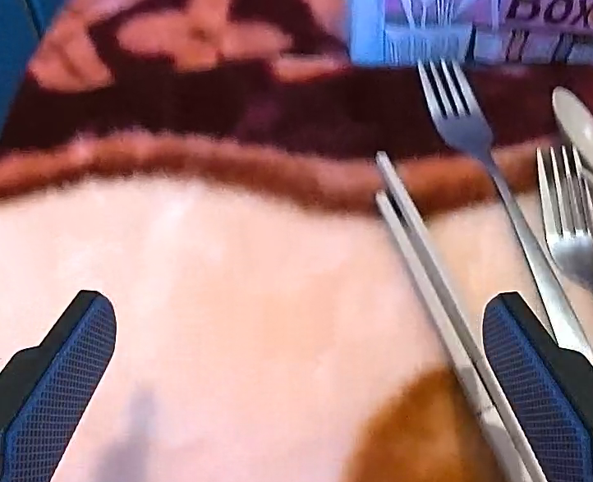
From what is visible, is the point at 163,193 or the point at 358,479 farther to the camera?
the point at 163,193

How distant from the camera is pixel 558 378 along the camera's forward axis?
0.259 ft

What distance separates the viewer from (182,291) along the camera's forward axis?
0.564ft

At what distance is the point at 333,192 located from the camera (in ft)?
0.623

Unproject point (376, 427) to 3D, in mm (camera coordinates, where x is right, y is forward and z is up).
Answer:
(23, 143, -56)

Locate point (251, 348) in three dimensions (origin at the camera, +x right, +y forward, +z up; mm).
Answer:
(-14, 160, -35)

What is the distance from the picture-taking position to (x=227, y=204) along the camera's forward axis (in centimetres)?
19.1

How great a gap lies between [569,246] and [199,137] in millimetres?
156

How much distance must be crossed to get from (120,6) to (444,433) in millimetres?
297

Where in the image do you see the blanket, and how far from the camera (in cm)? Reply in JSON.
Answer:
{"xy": [232, 336], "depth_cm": 16.2}

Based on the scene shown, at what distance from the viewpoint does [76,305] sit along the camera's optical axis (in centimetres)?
10.2

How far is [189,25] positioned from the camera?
275 mm

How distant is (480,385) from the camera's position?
0.479 ft

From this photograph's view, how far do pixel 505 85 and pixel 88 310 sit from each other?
20.8 cm

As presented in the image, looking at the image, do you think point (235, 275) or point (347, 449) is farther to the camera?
point (235, 275)

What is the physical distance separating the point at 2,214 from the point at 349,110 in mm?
161

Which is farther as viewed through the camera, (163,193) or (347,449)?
(163,193)

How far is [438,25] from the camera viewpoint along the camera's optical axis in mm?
214
